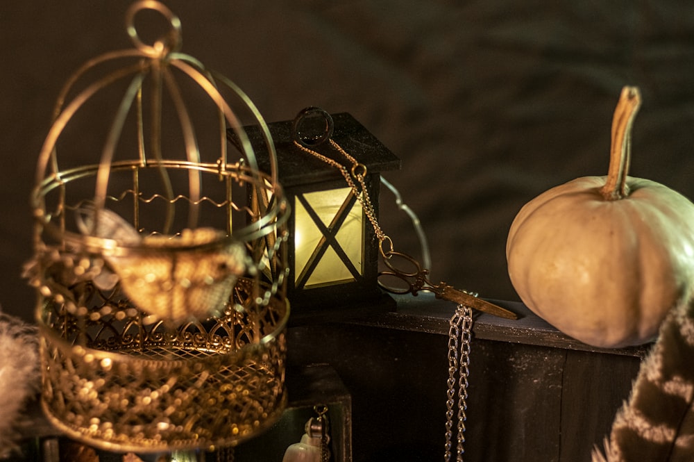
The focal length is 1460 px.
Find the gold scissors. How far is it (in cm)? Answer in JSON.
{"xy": [422, 283], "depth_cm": 103.2}
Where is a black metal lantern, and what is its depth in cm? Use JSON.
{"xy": [329, 212], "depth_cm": 97.9}
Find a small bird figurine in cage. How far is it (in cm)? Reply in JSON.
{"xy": [168, 268], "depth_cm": 83.6}
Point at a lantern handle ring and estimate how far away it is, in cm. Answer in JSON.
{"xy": [318, 133], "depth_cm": 101.5}
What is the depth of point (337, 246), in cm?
98.2
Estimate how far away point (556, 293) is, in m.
0.954
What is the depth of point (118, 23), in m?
1.277
